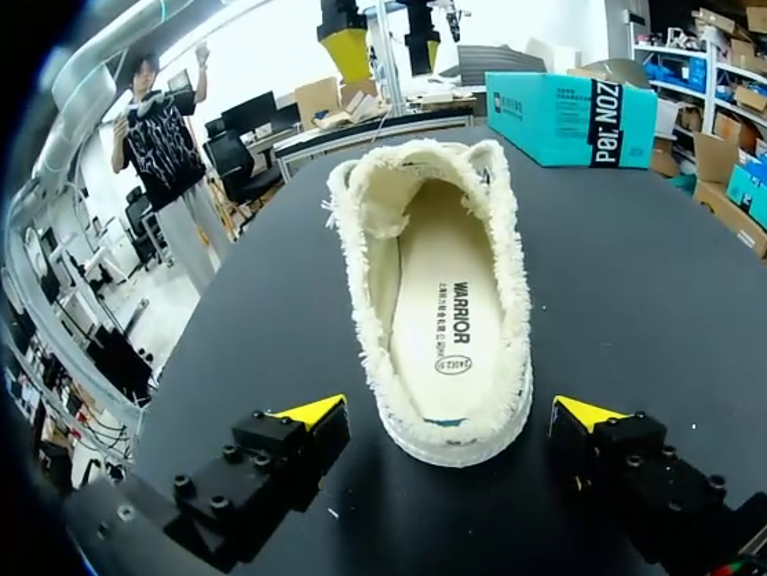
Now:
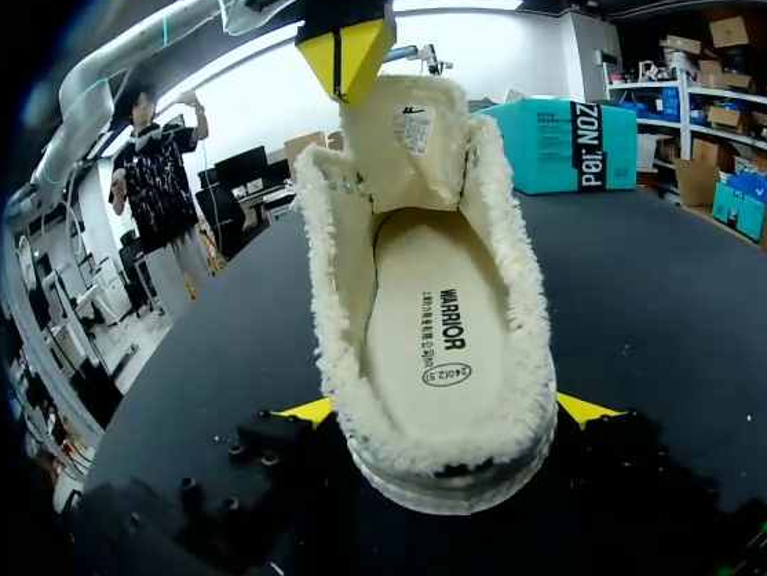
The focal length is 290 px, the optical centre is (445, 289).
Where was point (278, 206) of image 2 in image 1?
[290, 153]
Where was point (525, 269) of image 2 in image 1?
[518, 298]
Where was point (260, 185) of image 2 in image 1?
[269, 129]
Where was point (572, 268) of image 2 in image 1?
[572, 259]
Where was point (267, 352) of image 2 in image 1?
[305, 327]
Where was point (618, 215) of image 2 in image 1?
[626, 200]
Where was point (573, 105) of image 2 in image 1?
[594, 83]
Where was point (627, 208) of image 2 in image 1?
[636, 192]
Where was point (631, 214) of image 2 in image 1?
[639, 199]
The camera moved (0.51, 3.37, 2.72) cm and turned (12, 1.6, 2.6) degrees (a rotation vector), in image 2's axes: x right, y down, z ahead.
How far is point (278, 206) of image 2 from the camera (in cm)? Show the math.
Same point in image 1: (290, 153)
Lens distortion: too large to triangulate
Depth ≈ 121.1 cm
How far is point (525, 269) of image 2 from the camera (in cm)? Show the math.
Same point in image 1: (518, 298)
Lens distortion: small
With the camera's turn undone = (518, 298) rotated by (-12, -1.6, -2.6) degrees = (513, 357)
Shift in y = 357 - 269 = 88 px
Pixels from centre = 357 - 289 = 68 px
Depth = (focal length · move down - pixels from centre · move ahead) / shift = (290 · 3.37 - 68 · 2.72) / 88 = (977.3 - 184.96) / 88 = 792.34 / 88 = 9.0 cm
